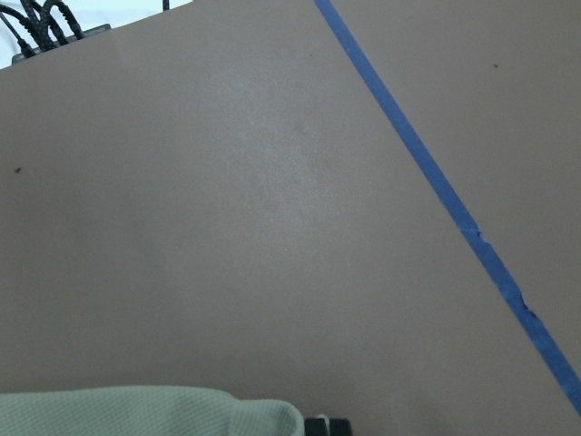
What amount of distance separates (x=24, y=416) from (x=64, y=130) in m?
0.157

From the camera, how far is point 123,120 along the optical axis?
0.255m

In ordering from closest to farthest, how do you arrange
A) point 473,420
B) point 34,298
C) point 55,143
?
point 473,420, point 34,298, point 55,143

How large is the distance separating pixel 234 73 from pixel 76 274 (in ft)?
0.498

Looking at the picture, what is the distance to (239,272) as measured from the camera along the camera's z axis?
21.9 centimetres

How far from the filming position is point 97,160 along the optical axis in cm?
24.5

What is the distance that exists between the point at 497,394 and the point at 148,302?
17.4 cm

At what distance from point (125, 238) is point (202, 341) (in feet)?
0.233

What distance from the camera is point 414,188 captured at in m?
0.236

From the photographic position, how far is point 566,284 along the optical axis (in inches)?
8.45

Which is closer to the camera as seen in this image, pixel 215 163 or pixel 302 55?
pixel 215 163

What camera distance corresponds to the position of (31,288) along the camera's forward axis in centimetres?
21.7

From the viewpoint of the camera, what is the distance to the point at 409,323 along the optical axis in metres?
0.208

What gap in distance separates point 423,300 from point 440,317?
0.45 inches

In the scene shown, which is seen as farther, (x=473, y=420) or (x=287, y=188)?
(x=287, y=188)

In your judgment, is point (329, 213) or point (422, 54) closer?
point (329, 213)

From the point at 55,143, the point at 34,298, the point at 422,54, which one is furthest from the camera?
the point at 422,54

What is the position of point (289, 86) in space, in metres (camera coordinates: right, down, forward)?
(-0.002, -0.082, 0.264)

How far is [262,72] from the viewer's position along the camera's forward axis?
0.268 metres

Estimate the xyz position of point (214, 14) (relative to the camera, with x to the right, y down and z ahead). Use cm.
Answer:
(-5.3, -13.8, 28.7)

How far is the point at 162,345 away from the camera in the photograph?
0.672ft

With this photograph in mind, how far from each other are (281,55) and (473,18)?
13.3 cm

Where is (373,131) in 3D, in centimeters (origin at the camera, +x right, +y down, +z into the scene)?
(4.9, -5.1, 25.0)
